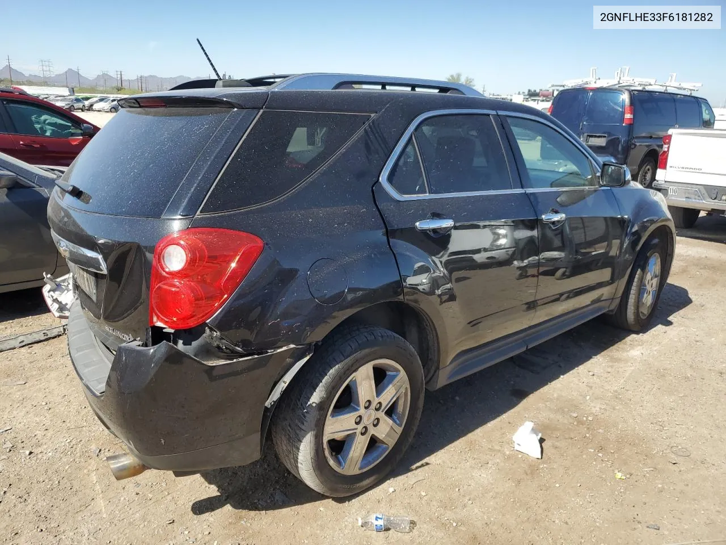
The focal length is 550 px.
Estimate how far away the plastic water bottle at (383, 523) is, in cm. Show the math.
Endpoints: (357, 522), (416, 524)
Physical span ≈ 26.2 cm
Span in the image = √((416 - 357)² + (524 - 522)²) = 59 px
Depth = focal length · physical span / span in the image = 550 · 26.2 / 59 = 244.2 cm
